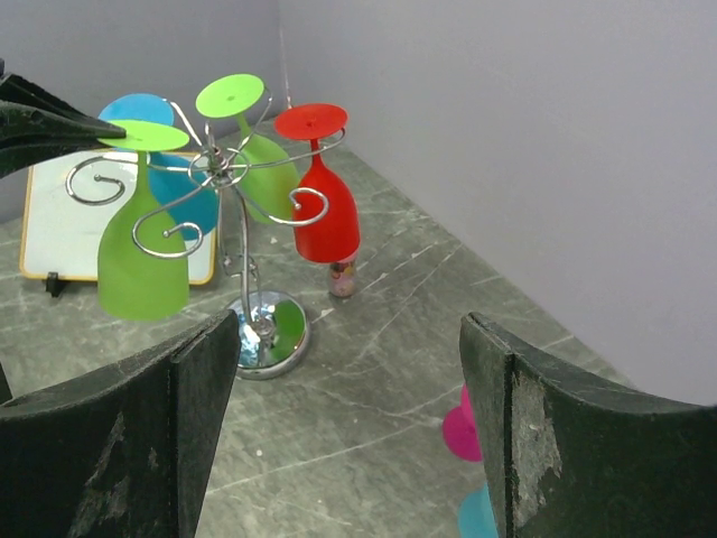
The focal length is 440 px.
Question: From the surface at (251, 295), how far is the surface at (532, 444)?
Answer: Approximately 638 mm.

Question: What's the camera depth reading for the surface at (532, 444)?
Answer: Approximately 89 mm.

Question: Which of the surface at (685, 218) and the surface at (346, 369) is the camera farther from?
Answer: The surface at (346, 369).

Question: At what distance from the camera does the surface at (26, 316) appear?
Answer: Approximately 667 mm.

Question: does the surface at (251, 295) sit closer to the lens than the surface at (408, 225) does
(Y/N)
Answer: Y.

Question: How far away from the viewer does the surface at (616, 345) sit?
Answer: Approximately 641 mm.

